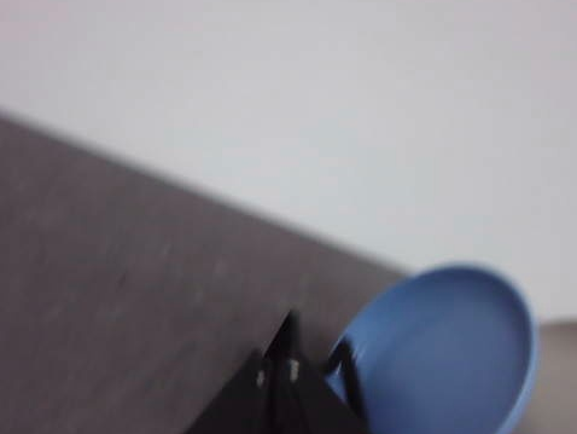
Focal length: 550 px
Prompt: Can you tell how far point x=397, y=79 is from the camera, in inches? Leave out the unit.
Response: 28.7

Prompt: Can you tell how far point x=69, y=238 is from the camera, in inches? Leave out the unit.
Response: 22.0

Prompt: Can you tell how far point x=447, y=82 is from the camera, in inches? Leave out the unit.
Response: 28.9

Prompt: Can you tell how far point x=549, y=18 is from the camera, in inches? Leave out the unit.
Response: 27.6

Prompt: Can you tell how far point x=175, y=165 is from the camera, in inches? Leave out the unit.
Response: 30.5

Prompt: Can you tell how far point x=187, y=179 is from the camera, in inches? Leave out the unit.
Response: 30.9

